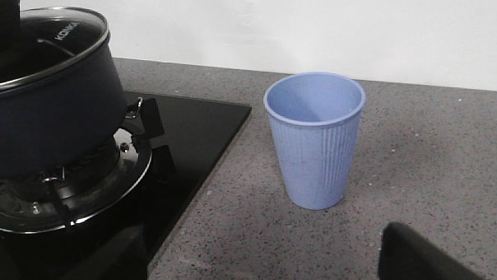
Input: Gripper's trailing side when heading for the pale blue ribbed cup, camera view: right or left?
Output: left
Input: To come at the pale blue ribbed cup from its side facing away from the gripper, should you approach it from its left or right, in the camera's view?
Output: right
